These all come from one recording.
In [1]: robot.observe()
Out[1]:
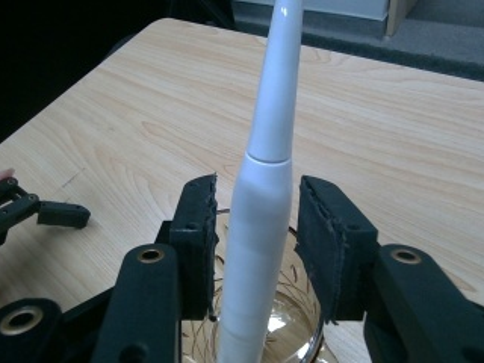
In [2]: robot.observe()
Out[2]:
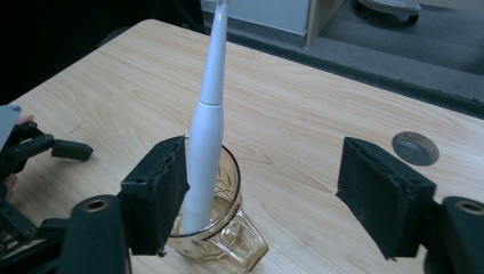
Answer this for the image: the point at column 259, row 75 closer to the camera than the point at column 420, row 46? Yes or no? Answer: yes
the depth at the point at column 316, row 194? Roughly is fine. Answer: 10 inches
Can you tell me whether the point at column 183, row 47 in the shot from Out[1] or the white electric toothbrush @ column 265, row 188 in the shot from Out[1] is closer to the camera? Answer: the white electric toothbrush @ column 265, row 188 in the shot from Out[1]
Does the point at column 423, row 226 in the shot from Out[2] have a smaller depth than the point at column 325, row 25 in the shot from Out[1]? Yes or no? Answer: yes
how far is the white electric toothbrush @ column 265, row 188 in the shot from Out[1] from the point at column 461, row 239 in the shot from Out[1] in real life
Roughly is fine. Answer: 8 inches
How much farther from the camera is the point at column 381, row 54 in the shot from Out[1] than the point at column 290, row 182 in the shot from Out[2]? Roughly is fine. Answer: 37 inches
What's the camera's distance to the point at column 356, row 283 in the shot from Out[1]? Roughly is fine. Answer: 3 inches
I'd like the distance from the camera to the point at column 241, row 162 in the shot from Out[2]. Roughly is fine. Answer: 12 inches
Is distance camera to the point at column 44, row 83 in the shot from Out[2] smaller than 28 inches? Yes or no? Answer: yes
